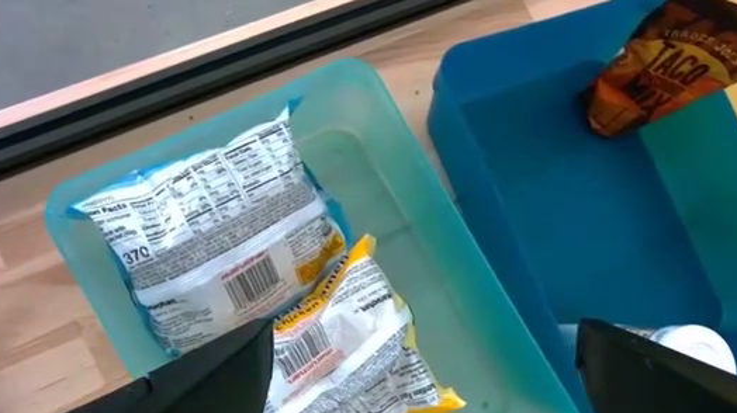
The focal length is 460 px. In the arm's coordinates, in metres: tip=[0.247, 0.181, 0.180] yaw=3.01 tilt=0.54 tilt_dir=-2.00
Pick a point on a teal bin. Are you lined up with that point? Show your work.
Teal bin: at (498, 408)
Going straight down, the gripper lands at: (363, 335)
Gap right in the image: about 0.100 m
Gap up in the image: about -0.049 m
Image right, in the arm's axes = (cos(yaw), sin(yaw)) = (cos(3.01), sin(3.01)) = (-0.991, 0.131)
Image up, in the arm's axes = (-sin(yaw), cos(yaw)) = (-0.131, -0.991)
Move = gap right * image right + gap up * image up = 0.100 * (-0.991, 0.131) + (-0.049) * (-0.131, -0.991) = (-0.093, 0.062) m
New position = tip + move = (0.247, 0.181) + (-0.093, 0.062) = (0.154, 0.243) m
Distance to move = sqrt((-0.093)^2 + 0.062^2) = 0.112 m
Lined up (within 0.02 m)? 0.112 >= 0.02, so no
